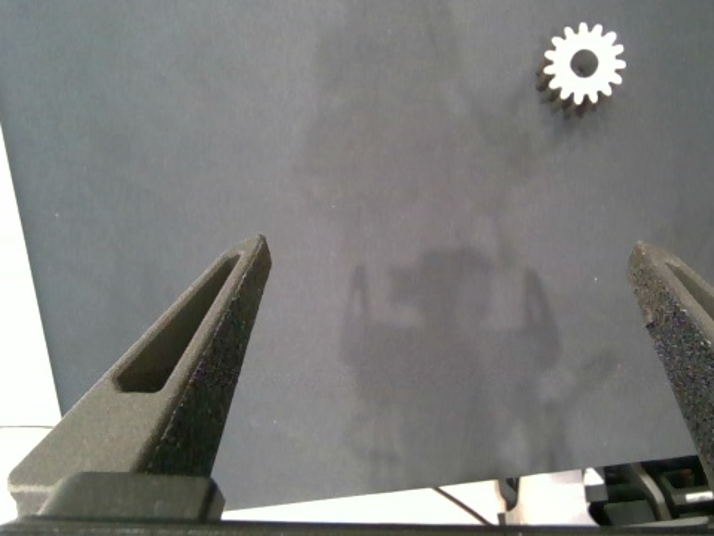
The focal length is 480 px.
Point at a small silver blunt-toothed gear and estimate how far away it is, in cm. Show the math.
Pixel: (582, 66)
Opposite edges: (553, 49), (612, 84)
Apparent span = sqrt((612 - 553)^2 + (84 - 49)^2) = 69 px
True span ≈ 3.6 cm
Depth = focal length * true span / apparent span = 480 * 3.6 / 69 = 25.0 cm
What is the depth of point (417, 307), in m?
0.296
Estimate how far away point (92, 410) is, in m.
0.072
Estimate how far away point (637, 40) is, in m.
0.276
